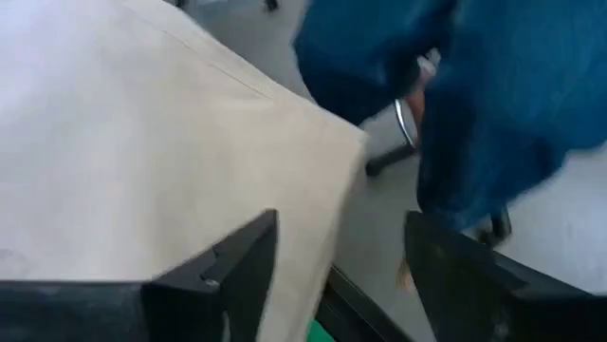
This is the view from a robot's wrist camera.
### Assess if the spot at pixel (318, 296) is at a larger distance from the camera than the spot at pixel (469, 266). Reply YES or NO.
YES

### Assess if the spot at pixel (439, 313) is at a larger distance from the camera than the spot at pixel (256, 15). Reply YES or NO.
NO

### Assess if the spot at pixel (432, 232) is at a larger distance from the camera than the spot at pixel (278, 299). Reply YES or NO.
NO

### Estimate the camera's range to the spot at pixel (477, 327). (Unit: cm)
around 6.5 cm

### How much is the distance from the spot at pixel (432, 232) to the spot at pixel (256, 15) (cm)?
around 143.9 cm

